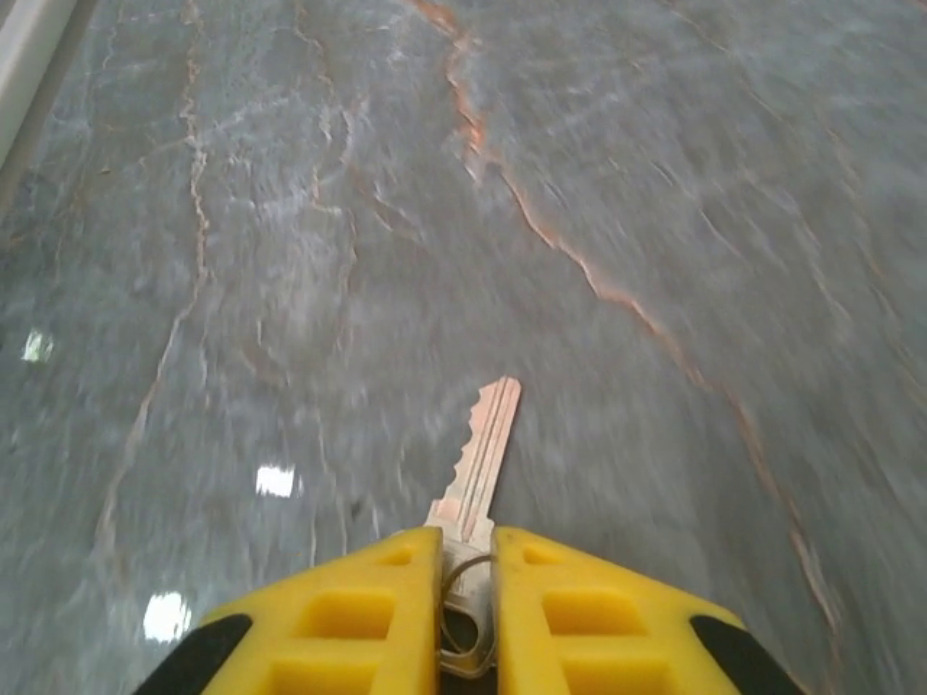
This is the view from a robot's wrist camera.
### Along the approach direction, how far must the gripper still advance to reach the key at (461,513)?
around 1 cm

